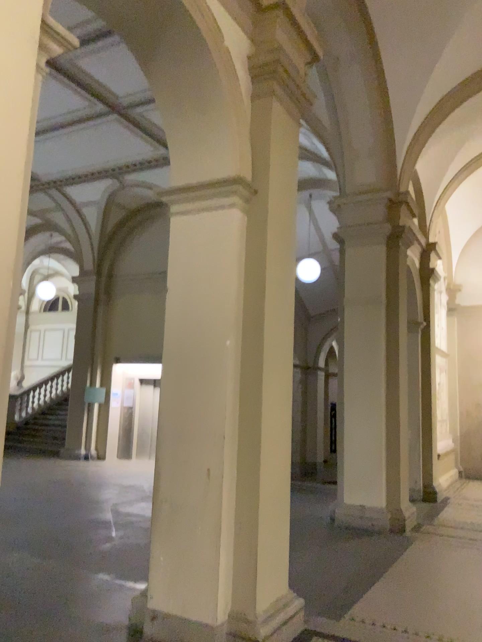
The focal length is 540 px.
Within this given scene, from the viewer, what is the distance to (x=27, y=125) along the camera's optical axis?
6.76ft

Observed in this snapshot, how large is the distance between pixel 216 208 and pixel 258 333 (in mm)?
967

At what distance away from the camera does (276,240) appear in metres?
4.17

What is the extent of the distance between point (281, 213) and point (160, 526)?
2484 mm

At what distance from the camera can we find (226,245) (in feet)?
12.7

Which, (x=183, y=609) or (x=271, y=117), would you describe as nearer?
(x=183, y=609)

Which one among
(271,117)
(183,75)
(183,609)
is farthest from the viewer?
(271,117)

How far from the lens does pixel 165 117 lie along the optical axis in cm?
408

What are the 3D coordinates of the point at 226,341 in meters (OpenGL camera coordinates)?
(-0.11, -0.15, -3.74)

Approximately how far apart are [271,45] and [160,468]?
3310 millimetres

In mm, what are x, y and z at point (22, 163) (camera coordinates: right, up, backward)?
(-837, 596, -2053)

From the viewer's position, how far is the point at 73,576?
4523 mm

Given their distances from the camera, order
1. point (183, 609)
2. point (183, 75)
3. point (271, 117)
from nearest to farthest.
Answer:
point (183, 609), point (183, 75), point (271, 117)

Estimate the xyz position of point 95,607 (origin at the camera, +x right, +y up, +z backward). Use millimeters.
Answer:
(-1118, -2197, -4105)

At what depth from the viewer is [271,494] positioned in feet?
12.9

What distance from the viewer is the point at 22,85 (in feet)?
6.64

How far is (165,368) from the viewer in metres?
3.95

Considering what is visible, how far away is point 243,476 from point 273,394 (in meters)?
0.67

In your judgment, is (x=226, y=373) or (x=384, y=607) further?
(x=384, y=607)

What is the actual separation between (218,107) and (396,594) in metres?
4.12

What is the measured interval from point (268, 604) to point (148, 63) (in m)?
3.90

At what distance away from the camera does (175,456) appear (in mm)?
3791

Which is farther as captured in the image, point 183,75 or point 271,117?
point 271,117
